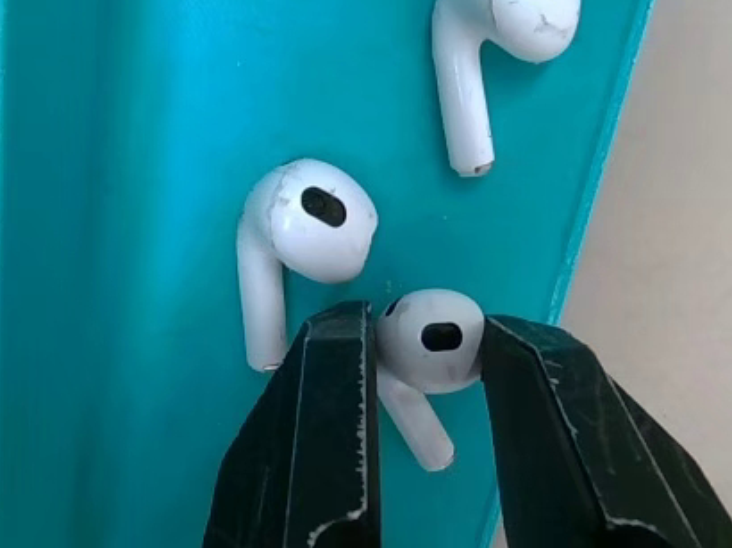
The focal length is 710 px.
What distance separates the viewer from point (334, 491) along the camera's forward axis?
6.1 centimetres

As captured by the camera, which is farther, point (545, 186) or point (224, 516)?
point (545, 186)

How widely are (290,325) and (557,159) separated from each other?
1.91 inches

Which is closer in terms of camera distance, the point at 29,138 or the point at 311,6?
the point at 29,138

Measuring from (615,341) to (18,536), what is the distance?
0.093 metres

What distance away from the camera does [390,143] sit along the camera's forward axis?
10.6 cm

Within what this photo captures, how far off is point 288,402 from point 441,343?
3.3 cm

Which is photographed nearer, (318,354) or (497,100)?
(318,354)

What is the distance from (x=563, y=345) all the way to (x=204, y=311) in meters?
0.056

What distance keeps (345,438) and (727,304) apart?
7.9 cm

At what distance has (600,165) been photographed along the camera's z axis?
106mm

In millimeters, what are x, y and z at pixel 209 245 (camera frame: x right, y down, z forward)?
(-23, -4, 107)

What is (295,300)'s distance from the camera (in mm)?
111

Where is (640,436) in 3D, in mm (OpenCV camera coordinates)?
(27, 16, 68)

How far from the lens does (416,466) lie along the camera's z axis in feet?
0.382

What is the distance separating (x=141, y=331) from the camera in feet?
0.363

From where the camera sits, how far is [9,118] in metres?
0.075

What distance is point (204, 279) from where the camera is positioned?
109mm

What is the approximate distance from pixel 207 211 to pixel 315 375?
4.0cm

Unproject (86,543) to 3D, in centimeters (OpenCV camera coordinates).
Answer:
(-4.6, 4.5, 11.7)

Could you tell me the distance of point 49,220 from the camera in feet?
0.286
